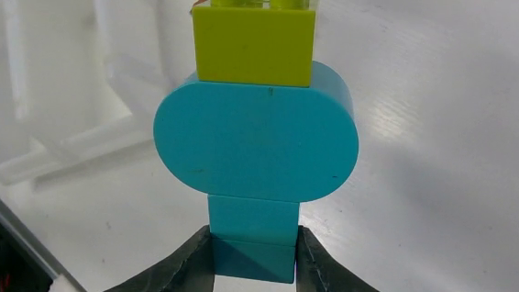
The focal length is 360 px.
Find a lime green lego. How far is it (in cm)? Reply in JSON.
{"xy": [254, 37], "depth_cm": 8.9}
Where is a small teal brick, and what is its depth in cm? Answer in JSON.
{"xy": [262, 262], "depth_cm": 13.5}
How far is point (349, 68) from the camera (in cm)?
28.5
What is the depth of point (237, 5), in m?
0.089
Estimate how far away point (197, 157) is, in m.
0.109
